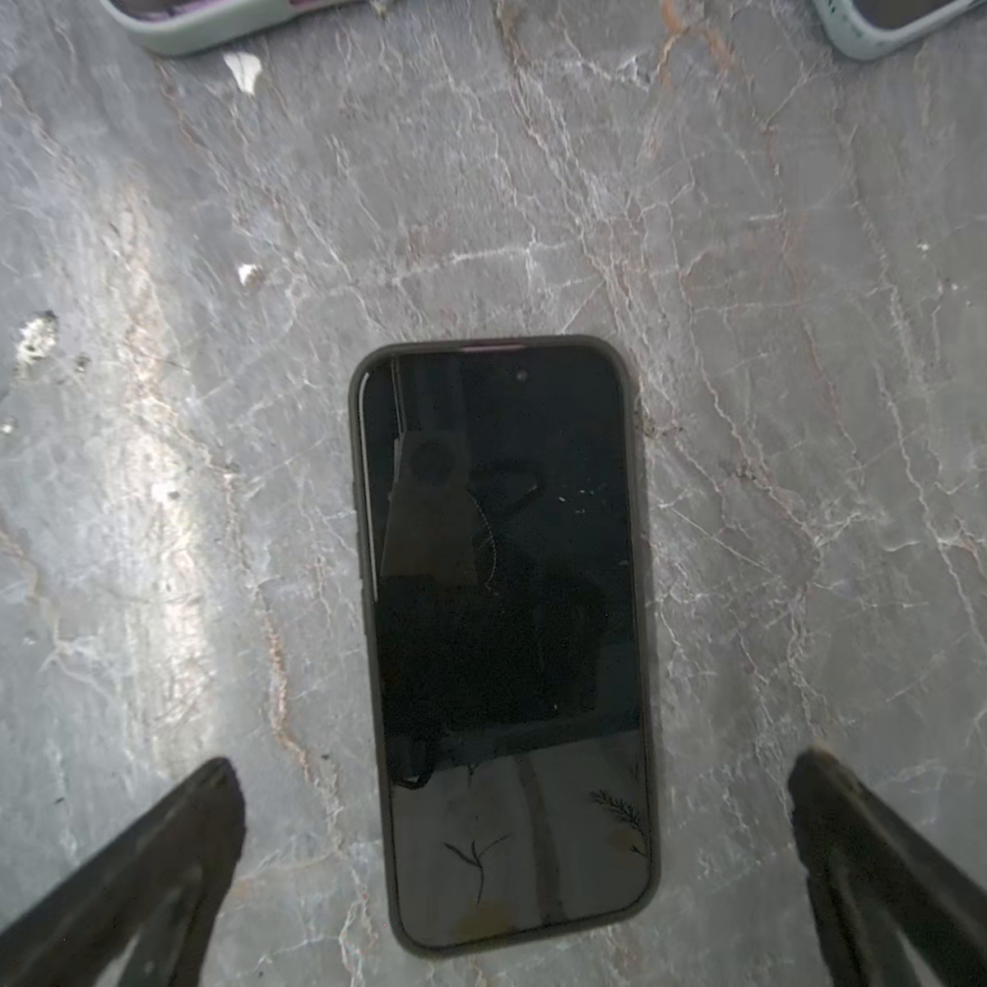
> From where the fingers are now, what move reaches the dark phone at pixel (496, 461)? Give all three directions.
left: 3mm, then up: 21mm, then forward: 77mm
